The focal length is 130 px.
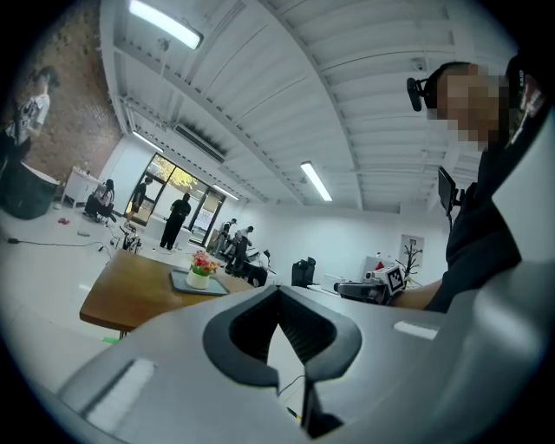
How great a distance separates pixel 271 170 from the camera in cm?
293.4

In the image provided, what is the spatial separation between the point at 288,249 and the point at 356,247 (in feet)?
6.208

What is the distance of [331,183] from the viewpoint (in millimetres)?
2831

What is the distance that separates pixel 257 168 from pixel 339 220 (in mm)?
2604

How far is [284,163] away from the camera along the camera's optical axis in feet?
9.241

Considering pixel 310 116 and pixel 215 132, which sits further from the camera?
pixel 215 132

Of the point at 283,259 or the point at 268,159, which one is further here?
the point at 283,259

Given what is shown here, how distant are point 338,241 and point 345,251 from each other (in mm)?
318

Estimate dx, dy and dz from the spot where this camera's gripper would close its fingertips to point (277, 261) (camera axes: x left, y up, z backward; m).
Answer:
(0.007, -1.181, -3.772)

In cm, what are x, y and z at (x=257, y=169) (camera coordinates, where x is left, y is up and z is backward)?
(52.3, 142.1, -343.1)

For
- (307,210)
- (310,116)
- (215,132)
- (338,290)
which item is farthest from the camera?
(307,210)

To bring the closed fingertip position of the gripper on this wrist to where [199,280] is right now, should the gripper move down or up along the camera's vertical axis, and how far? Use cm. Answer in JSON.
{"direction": "down", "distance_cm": 27.3}

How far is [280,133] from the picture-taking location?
2033mm

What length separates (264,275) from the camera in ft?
9.861

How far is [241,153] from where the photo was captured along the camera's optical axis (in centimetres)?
292.7

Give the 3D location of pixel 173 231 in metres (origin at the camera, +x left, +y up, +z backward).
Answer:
(2.762, -0.269, -2.967)

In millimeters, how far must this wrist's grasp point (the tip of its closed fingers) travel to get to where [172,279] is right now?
788

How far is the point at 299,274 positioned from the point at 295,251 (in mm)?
1447

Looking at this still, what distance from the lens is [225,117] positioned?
192.1 cm

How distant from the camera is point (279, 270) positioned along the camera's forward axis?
3.723 meters

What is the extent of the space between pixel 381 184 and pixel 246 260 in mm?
3281

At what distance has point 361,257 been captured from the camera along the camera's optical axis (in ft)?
8.726

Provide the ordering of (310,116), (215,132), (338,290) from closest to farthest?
1. (338,290)
2. (310,116)
3. (215,132)

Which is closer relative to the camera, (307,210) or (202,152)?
(202,152)

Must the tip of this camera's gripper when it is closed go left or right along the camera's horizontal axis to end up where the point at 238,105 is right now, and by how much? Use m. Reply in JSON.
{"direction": "left", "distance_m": 0.639}

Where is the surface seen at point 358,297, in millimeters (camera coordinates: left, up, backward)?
(-204, -191, -269)

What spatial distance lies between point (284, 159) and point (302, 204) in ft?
5.664
